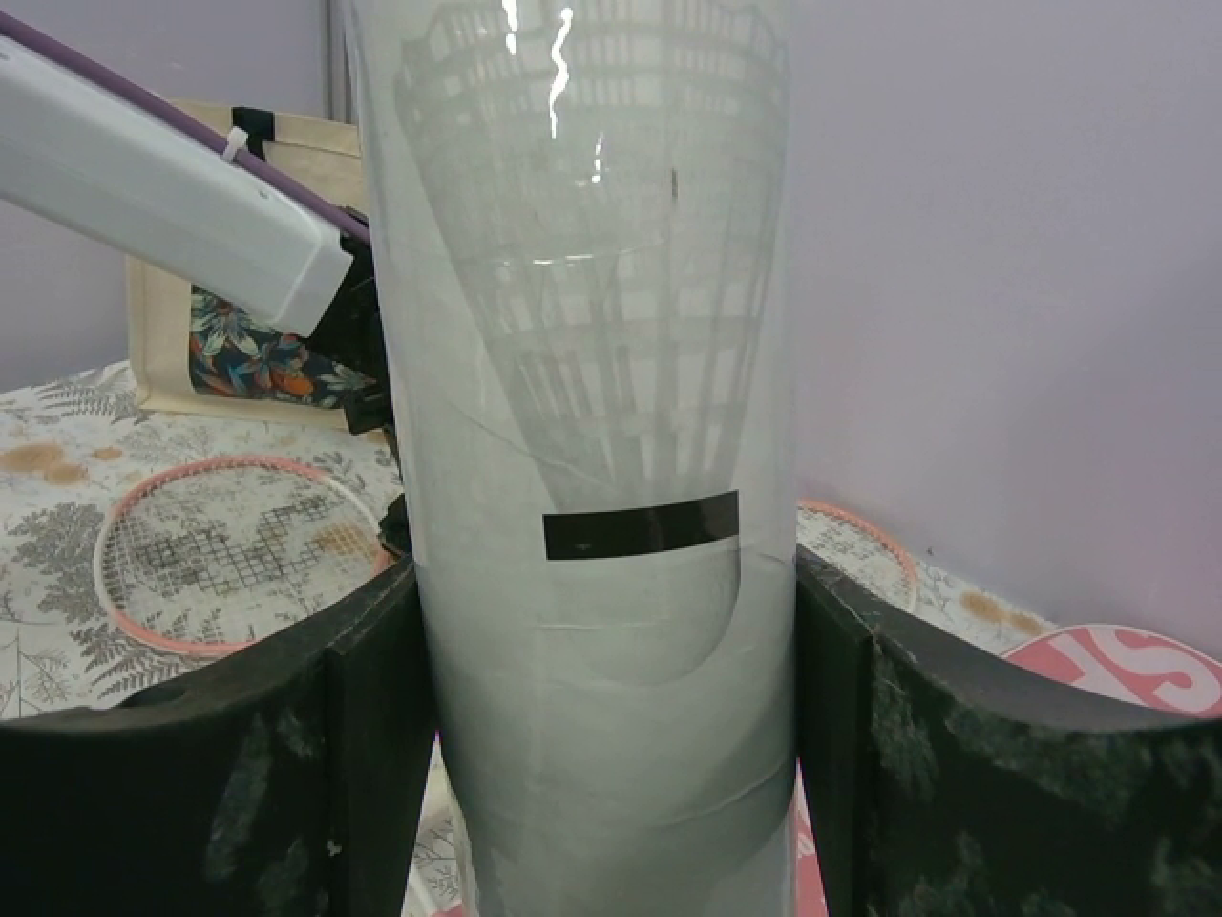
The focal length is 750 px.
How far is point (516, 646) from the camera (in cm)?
9.6
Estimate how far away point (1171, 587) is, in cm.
64.4
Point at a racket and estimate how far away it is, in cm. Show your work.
Location: (218, 553)
Opposite edges: (105, 606), (347, 490)
Apparent size = √((347 - 105)² + (606 - 490)²) = 268 px
Actual size ≈ 20.4 cm
Depth = focal length × actual size / apparent size = 750 × 20.4 / 268 = 57.1 cm
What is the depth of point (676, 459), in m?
0.091
